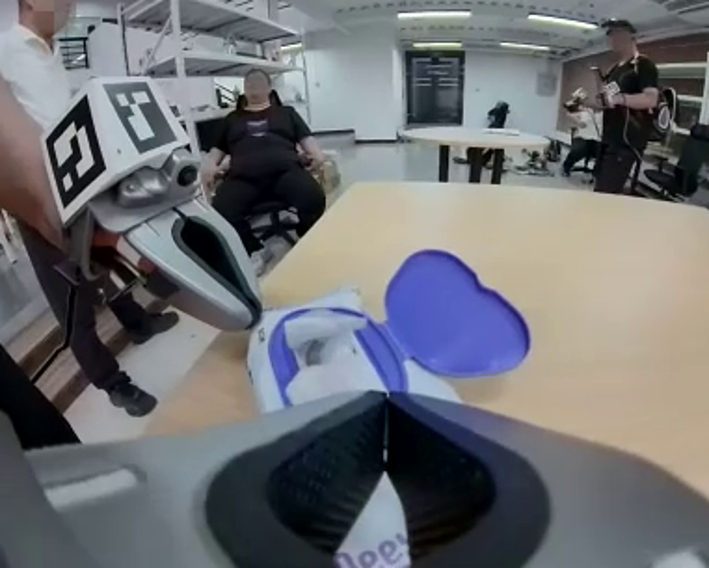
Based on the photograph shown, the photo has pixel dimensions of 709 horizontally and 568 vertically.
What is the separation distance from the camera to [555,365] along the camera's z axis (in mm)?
190

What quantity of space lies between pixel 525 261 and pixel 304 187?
1633 millimetres

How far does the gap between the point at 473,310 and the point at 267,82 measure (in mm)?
2057

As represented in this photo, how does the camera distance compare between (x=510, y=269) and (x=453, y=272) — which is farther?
(x=510, y=269)

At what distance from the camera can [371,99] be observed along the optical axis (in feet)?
16.165

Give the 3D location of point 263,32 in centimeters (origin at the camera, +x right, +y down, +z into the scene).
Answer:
(-105.9, -262.9, 225.8)

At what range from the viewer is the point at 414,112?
508.1 cm

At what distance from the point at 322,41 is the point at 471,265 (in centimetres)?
650.9

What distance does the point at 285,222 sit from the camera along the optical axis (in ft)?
6.718

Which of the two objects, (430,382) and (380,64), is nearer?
(430,382)

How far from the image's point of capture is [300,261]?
0.372 m

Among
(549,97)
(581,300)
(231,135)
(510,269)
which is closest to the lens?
(581,300)

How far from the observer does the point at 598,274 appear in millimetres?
273

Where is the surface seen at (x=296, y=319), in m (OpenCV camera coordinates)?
(-0.041, 0.025, 0.199)

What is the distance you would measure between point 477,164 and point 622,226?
1.374m

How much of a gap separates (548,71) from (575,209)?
6.553 m

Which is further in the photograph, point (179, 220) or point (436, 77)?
point (436, 77)

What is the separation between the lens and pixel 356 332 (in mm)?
177

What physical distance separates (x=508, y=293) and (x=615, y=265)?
18.5 centimetres

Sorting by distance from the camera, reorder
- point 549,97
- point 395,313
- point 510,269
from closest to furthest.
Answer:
point 395,313, point 510,269, point 549,97

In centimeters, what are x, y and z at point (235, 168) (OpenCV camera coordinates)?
(-78.8, -73.0, 166.9)

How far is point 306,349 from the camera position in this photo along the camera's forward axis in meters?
0.189

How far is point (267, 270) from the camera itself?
6.115 ft
